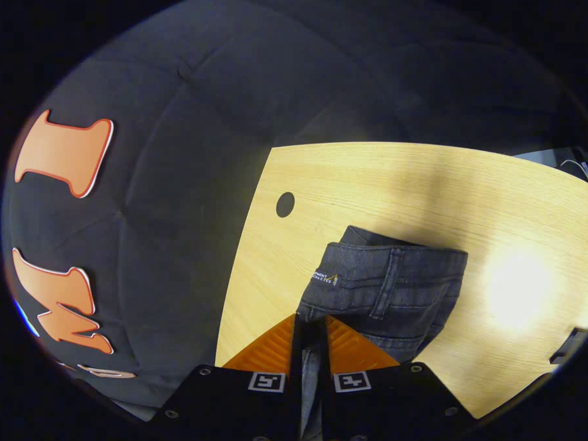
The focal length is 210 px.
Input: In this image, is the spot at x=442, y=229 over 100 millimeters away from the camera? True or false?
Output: true
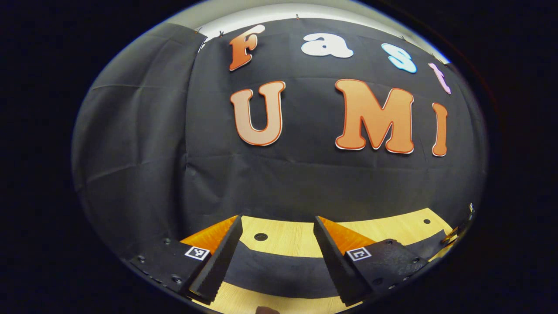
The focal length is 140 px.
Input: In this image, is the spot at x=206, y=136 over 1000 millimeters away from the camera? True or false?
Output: false
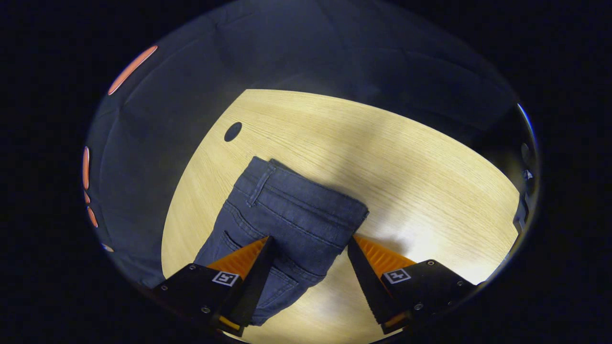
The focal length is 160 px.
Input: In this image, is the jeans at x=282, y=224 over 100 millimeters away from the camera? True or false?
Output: true
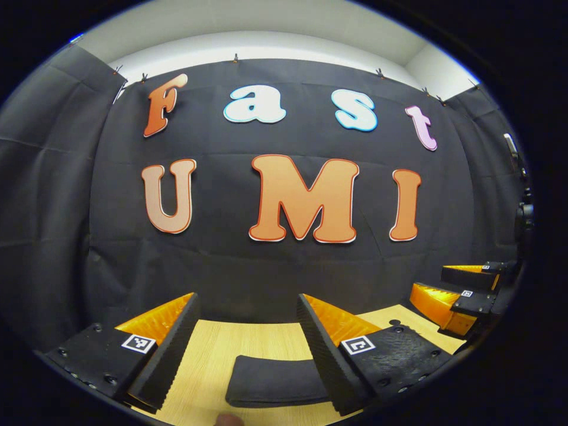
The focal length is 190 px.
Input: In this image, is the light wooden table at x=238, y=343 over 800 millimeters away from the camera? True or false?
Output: false
